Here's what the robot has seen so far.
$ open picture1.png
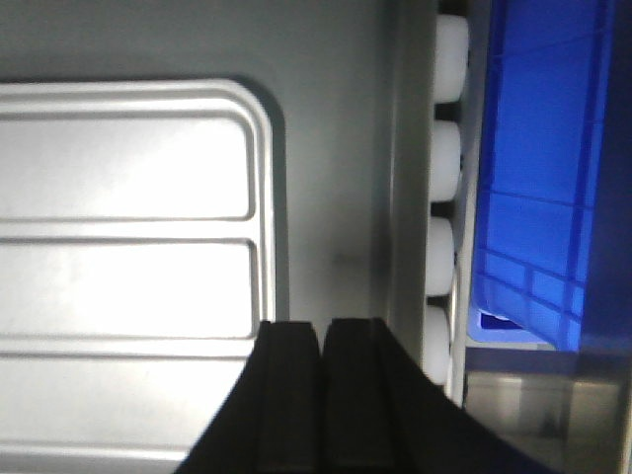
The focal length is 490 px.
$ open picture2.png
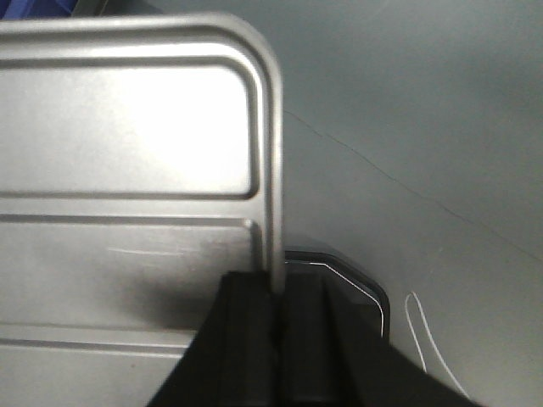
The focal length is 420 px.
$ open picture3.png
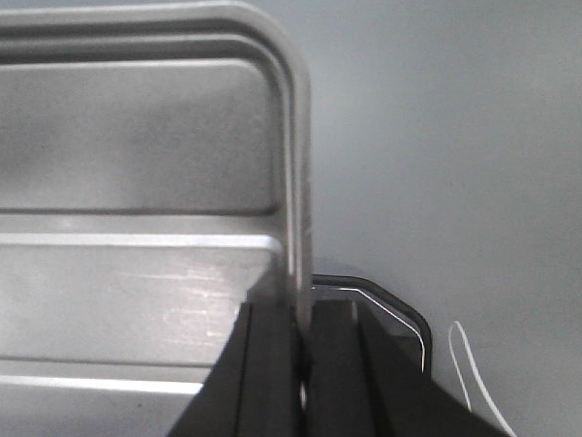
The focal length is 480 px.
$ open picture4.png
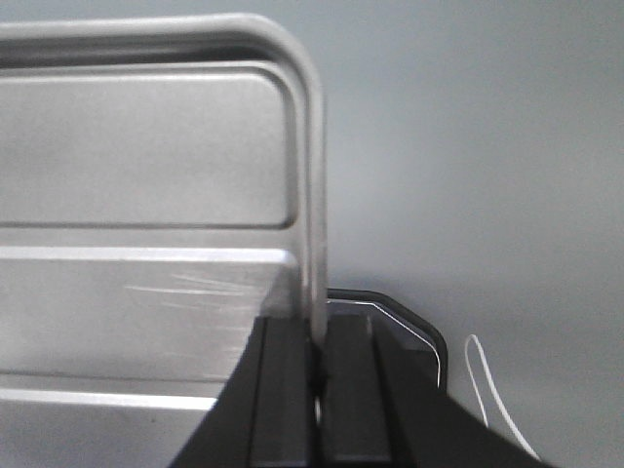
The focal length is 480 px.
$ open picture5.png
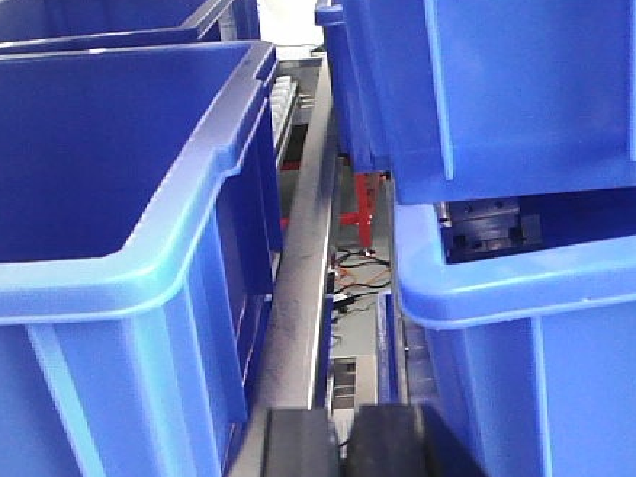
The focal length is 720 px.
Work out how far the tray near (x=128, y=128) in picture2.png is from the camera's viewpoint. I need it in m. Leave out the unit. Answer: 0.113
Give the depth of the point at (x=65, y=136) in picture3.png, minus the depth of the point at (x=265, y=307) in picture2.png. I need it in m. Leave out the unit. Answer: 0.035
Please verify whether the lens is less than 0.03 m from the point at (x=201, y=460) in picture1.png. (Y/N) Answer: N
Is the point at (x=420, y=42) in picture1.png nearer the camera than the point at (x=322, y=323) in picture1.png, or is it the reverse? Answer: point at (x=420, y=42) in picture1.png
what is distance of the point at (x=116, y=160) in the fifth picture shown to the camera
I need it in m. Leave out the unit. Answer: 0.559
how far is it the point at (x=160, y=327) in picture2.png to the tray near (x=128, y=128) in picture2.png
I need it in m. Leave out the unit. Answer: 0.062
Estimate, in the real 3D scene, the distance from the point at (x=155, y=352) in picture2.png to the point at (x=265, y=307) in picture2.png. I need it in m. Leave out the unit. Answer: 0.059
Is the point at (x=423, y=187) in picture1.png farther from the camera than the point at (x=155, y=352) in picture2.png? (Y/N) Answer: Y
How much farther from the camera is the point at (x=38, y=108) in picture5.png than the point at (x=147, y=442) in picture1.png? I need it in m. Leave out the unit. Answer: 0.344
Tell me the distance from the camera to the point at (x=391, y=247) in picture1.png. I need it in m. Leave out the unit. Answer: 0.189
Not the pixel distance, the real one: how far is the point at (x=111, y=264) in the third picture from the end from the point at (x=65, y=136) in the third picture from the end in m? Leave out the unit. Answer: 0.036
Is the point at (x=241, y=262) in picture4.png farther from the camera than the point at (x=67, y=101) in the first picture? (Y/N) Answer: N
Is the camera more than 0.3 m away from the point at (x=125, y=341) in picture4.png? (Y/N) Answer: N
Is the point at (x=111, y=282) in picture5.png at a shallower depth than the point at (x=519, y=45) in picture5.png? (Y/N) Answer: Y
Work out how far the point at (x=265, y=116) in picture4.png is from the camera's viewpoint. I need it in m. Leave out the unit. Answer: 0.118
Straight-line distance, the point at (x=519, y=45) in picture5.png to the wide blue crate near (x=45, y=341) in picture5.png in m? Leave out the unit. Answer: 0.208
